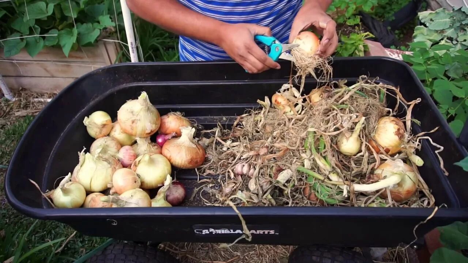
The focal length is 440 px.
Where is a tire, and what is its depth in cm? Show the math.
Pixel: (132, 254)
Edges: (87, 260), (178, 260)
Size in pixels = 178 - 87 = 91 px
Physical size ~ 20.0 cm
Distance = focal length * physical size / size in pixels = 440 * 20.0 / 91 = 96.7 cm
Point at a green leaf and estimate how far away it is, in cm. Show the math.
Pixel: (67, 39)
Edges: (65, 55), (70, 28)
Size in pixels = sqrt((70 - 65)**2 + (55 - 28)**2) = 27 px
Physical size ~ 9.9 cm
Distance = focal length * physical size / size in pixels = 440 * 9.9 / 27 = 161.3 cm
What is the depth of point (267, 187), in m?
0.983
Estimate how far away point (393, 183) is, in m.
0.868
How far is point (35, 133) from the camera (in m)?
0.949
